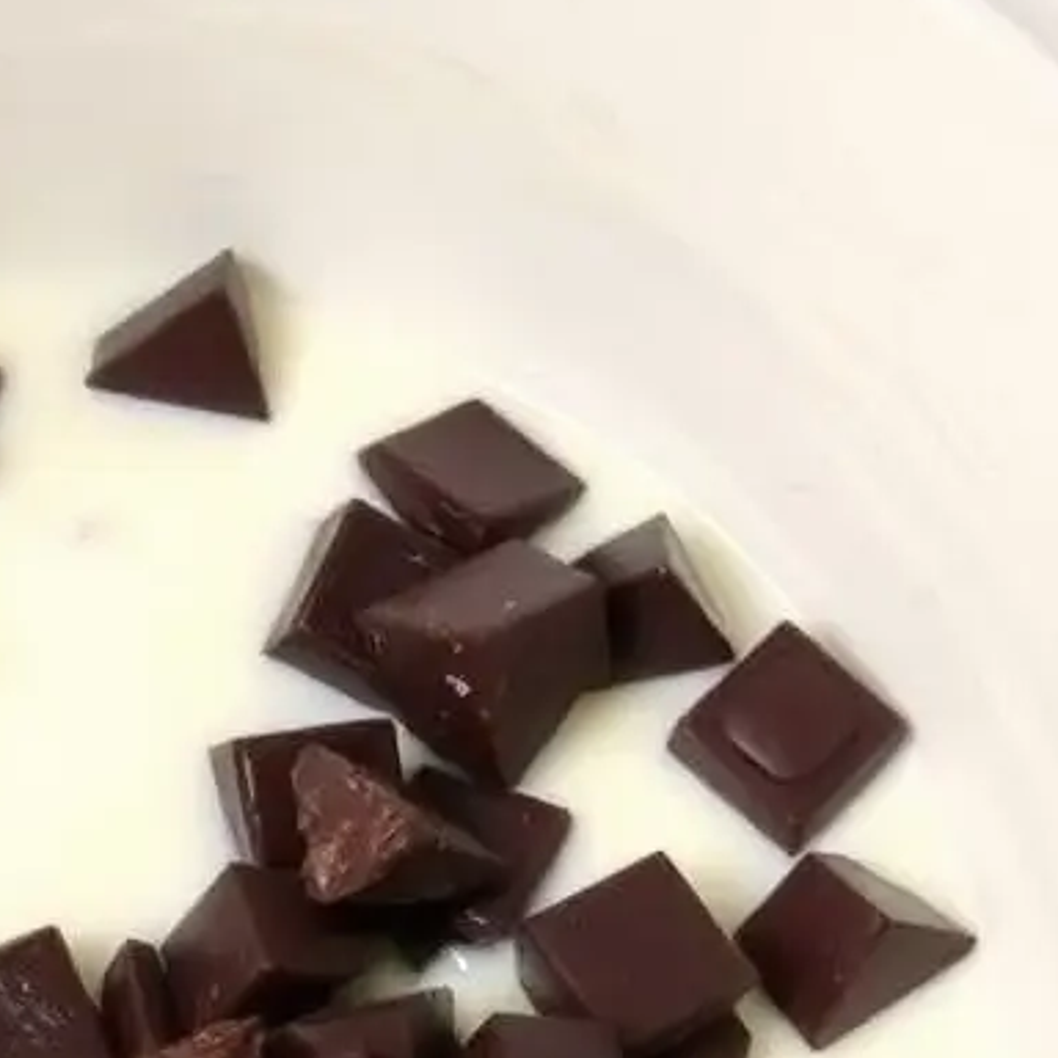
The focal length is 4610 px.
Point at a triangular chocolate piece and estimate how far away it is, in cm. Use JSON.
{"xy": [188, 345], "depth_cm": 38.2}
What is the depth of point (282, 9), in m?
0.373
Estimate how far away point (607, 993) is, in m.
0.355
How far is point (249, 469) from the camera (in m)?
0.387
